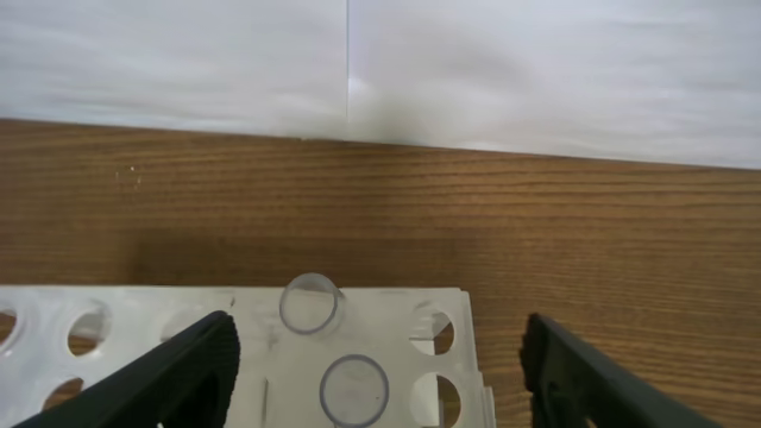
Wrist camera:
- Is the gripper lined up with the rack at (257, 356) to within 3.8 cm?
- no
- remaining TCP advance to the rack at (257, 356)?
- 1.6 cm
